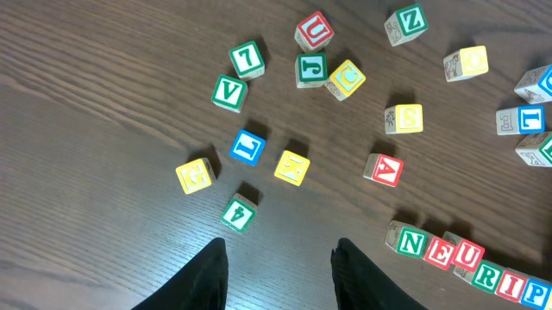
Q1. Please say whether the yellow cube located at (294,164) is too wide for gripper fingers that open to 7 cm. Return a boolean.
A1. false

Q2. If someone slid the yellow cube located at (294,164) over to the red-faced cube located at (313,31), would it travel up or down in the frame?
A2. up

